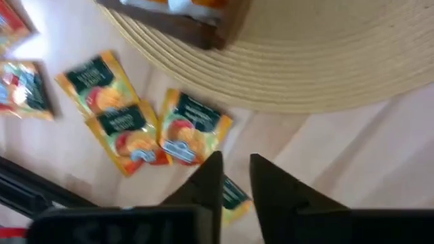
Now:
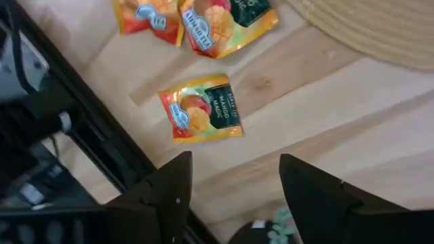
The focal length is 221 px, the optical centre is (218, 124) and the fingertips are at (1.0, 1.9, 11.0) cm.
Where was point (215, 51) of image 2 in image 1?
[199, 158]
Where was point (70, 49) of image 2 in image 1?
[94, 195]
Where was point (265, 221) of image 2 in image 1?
out of view
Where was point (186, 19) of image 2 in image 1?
[166, 149]
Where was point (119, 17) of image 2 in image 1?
[120, 166]
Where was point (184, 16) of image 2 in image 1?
[164, 147]
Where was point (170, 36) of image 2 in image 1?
[162, 160]
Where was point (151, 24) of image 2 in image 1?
[145, 159]
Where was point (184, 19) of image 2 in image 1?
[165, 150]
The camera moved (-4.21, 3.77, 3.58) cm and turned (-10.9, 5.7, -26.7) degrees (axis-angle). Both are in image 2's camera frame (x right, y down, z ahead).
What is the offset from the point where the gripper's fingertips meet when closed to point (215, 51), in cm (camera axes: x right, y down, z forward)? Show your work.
Match in image 1: (199, 158)
Lens distortion: small
With the camera's turn undone = (199, 158) rotated by (10.9, -5.7, 26.7) degrees = (174, 100)
Disparity in y = 100 - 51 = 49 px
Pixels from centre = 100 - 124 = -24 px
Depth = (focal length * move down - pixels from centre * move ahead) / disparity = (221 * 3.77 - (-24) * 3.58) / 49 = (833.17 - (-85.92)) / 49 = 919.09 / 49 = 18.8 cm
Right of the camera = (x - centre x) * depth / focal length = (215 - 218) * 18.8 / 221 = -0.3 cm
Down from the camera = (y - centre y) * depth / focal length = (51 - 124) * 18.8 / 221 = -6.2 cm
From the fingertips = (right, down, depth) - fingertips = (-0.3, -6.2, 18.8) - (1.0, 1.9, 11.0) = (-1.3, -8.1, 7.8) cm
Between the fingers? no
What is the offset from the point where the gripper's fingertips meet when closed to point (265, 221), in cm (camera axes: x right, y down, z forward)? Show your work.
Match in image 1: out of view, so can't triangulate
Estimated depth ≈ 24.0 cm
Right of the camera ≈ 5.1 cm
Down from the camera ≈ 10.7 cm
From the fingertips = (right, down, depth) - fingertips = (5.1, 10.7, 24.0) - (1.0, 1.9, 11.0) = (4.1, 8.8, 13.0) cm
Between the fingers? no
